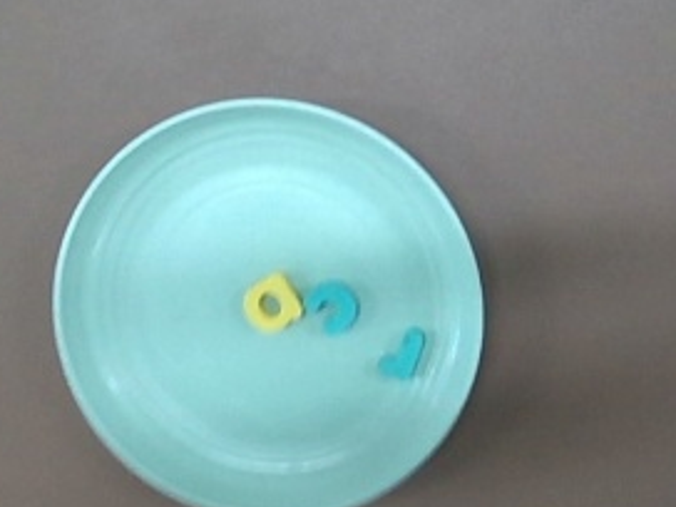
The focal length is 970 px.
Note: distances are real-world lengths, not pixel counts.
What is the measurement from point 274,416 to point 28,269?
0.14 m

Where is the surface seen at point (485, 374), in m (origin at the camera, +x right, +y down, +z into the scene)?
(0.071, 0.059, 0.464)

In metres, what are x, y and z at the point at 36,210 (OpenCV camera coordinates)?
(-0.146, -0.021, 0.466)

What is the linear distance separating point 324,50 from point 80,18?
11.4 cm

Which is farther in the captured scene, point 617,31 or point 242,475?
point 242,475

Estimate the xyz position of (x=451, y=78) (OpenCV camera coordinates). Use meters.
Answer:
(0.051, -0.079, 0.445)

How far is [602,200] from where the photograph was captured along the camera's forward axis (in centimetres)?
44.9

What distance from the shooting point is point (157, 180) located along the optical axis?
445 millimetres

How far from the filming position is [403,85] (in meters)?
0.45

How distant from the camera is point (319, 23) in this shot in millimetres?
445

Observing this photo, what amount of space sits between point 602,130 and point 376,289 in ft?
0.41

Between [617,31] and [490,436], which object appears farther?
[490,436]

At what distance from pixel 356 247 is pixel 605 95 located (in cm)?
13.2

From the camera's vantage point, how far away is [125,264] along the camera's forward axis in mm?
454

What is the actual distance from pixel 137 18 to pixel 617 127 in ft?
0.74

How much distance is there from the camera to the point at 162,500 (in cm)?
48.5

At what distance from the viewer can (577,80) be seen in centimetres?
44.2

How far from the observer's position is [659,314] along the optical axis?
0.46 metres

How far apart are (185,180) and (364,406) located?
13.7 centimetres

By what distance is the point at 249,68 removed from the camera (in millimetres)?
450
